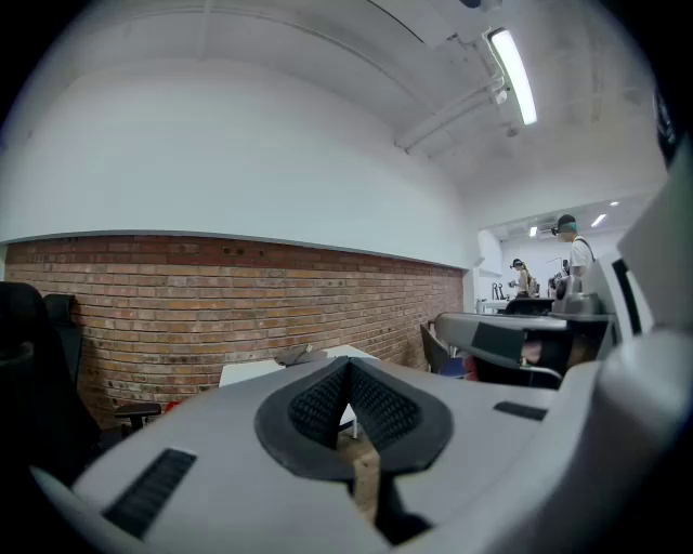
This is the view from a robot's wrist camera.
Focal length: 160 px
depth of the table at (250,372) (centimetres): 68
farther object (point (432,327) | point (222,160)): point (432,327)
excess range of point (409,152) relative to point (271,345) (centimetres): 85
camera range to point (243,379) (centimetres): 62
